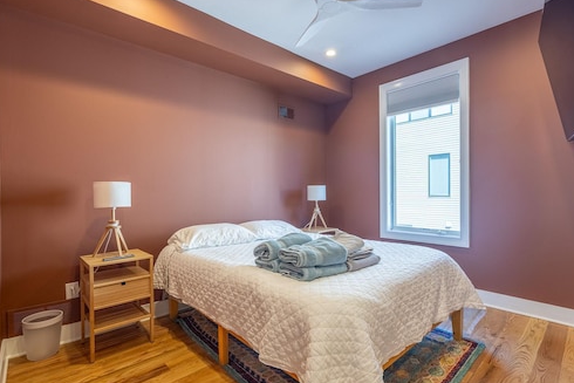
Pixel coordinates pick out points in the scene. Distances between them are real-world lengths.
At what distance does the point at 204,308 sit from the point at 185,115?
189cm

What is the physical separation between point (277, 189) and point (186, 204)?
1.15 meters

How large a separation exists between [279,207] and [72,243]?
2083mm

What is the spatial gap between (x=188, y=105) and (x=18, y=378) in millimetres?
2385

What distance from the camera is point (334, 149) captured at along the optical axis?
4.21 meters

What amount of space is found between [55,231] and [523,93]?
404 cm

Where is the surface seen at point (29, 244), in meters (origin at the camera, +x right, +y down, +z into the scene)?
(-1.85, 0.39, 2.30)

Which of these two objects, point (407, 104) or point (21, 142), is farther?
point (407, 104)

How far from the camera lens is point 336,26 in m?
2.73

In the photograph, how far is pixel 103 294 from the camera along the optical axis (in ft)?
7.05

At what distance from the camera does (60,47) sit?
2429 mm

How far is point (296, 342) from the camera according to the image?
1311 millimetres

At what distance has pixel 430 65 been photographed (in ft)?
10.2

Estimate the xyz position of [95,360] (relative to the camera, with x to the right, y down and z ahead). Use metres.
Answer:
(-1.29, 1.15, 2.10)

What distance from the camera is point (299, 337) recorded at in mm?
1303

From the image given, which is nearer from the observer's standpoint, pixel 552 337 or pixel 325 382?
pixel 325 382

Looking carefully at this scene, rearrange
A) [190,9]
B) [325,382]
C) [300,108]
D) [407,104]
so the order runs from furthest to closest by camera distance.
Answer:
1. [300,108]
2. [407,104]
3. [190,9]
4. [325,382]

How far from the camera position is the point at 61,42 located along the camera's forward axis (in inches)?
95.9

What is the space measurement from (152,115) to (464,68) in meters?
3.05

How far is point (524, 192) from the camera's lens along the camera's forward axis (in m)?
2.47

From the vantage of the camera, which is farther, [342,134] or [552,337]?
[342,134]

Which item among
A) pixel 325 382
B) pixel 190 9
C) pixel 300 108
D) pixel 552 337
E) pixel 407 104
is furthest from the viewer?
pixel 300 108

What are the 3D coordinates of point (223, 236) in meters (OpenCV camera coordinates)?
(-0.57, 0.41, 2.74)
